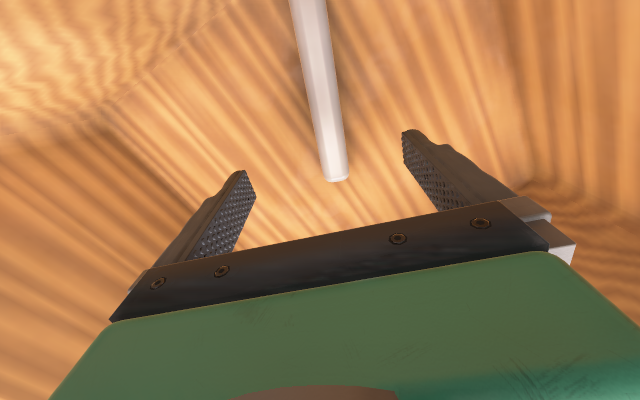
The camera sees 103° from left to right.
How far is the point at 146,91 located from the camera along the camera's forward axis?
266mm

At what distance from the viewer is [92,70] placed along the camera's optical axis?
0.206 meters

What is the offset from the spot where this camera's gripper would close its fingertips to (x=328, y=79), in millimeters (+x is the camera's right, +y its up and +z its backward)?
(5, 85, -48)

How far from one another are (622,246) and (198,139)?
0.421 m

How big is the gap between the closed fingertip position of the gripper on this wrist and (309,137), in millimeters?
115

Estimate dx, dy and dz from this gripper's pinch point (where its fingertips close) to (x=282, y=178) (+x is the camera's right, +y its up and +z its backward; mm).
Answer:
(-49, 2, -130)

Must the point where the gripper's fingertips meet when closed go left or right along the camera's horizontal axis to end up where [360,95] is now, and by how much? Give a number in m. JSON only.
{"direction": "right", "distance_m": 0.039}

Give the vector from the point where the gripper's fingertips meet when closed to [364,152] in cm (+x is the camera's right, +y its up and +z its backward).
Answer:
(4.8, 3.1, -11.3)

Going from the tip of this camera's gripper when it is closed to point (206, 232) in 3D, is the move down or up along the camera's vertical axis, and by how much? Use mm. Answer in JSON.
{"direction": "down", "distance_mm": 39}

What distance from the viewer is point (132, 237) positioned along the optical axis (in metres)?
0.261

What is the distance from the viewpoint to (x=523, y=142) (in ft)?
0.943

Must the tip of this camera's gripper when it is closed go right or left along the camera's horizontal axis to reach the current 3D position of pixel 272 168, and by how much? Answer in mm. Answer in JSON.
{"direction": "left", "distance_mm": 60}

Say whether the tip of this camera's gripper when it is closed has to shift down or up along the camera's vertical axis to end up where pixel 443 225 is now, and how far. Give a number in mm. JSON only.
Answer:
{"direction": "down", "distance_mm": 31}

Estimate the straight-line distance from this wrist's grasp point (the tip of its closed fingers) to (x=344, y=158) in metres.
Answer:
0.093

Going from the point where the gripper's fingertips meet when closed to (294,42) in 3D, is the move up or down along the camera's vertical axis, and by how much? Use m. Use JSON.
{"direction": "up", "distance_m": 0.125}

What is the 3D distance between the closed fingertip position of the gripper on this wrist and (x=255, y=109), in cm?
13.6

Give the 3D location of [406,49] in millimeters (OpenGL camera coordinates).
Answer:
(82, 143, -245)

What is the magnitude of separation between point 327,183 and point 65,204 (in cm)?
25.0

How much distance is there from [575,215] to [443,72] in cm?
19.6

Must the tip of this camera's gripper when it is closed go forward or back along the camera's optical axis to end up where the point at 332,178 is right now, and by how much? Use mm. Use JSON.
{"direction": "forward", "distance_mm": 97}
